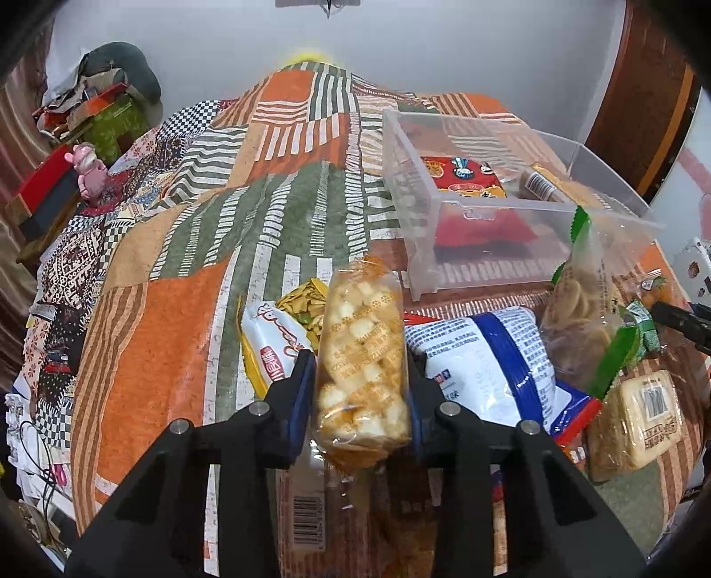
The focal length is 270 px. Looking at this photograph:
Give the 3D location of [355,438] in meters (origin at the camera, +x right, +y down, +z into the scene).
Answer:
(-0.001, 0.049, 0.080)

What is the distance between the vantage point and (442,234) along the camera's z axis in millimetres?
133

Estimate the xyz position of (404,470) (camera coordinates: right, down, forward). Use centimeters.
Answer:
(2.4, 9.4, 11.5)

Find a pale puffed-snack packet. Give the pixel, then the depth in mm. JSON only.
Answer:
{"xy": [362, 355], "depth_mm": 95}

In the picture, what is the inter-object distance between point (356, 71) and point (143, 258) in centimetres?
147.2

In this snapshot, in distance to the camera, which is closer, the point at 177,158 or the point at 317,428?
the point at 317,428

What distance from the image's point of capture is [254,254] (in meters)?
0.181

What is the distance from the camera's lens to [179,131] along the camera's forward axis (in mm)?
650

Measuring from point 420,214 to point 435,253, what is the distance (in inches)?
0.92

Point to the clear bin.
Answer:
(467, 208)

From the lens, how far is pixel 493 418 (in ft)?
0.277

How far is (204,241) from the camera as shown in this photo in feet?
0.738

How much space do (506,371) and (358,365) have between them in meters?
0.058

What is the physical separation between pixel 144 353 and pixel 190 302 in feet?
0.193

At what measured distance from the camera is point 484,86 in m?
1.213

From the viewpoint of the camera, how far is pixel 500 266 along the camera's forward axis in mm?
158

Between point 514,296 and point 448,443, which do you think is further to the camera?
point 514,296

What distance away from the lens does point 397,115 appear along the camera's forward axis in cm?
21.1

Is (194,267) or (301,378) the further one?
(194,267)
